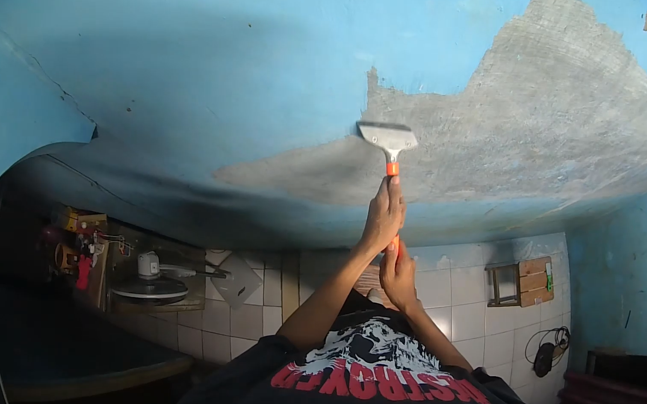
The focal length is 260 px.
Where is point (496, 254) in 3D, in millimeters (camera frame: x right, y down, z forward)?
(1356, 426, 1723)

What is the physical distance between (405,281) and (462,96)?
344mm

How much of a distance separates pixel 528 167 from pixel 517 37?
0.492 meters

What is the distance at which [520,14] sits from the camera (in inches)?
7.09

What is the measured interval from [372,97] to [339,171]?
0.282 metres

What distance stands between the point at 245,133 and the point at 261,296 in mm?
1681

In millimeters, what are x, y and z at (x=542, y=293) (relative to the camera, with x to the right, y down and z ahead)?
(1358, 584, 1140)

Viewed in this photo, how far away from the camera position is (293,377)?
0.253 m

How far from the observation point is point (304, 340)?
42.9 centimetres

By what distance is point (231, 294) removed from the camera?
1891 millimetres

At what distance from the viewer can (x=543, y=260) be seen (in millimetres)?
1233

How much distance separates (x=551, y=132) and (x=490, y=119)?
186 millimetres

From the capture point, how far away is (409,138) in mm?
438

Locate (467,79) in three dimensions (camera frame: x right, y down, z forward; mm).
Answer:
(209, -179, 311)

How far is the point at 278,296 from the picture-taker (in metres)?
1.902

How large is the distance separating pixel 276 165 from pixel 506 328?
2121 mm

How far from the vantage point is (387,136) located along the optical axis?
43.3 cm

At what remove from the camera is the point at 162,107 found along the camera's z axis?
1.204ft
